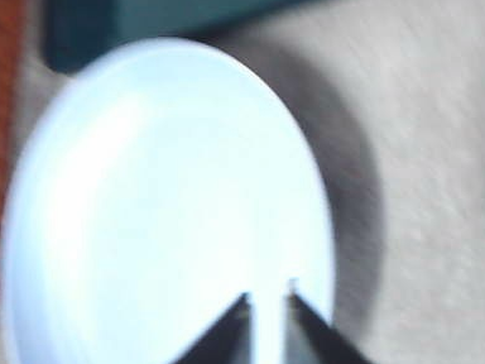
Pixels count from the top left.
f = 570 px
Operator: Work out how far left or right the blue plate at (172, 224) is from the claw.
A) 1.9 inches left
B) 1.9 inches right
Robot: A) 1.9 inches left
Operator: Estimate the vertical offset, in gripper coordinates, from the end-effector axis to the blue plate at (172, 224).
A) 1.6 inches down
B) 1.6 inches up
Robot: A) 1.6 inches down
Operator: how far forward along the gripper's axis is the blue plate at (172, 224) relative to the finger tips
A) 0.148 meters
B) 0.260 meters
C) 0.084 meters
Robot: A) 0.148 meters
